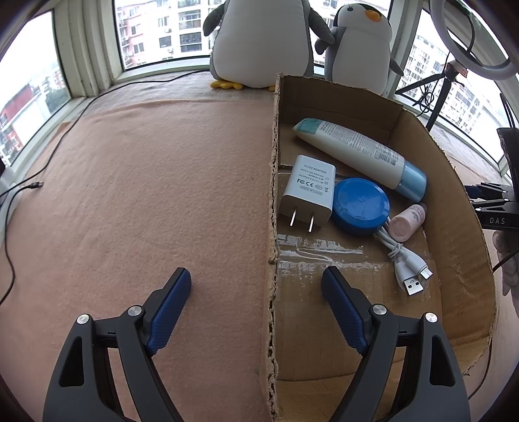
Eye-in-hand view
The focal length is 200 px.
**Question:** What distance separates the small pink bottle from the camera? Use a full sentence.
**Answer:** The distance from the camera to the small pink bottle comes out to 11.3 cm.

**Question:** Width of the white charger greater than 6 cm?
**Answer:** Nope.

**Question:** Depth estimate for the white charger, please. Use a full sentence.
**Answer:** The white charger appears at a camera distance of 12.8 cm.

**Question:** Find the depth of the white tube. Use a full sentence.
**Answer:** In this image, the depth of the white tube is roughly 15.2 cm.

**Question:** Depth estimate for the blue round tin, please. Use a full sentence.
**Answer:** The blue round tin sits 13.2 cm from the camera.

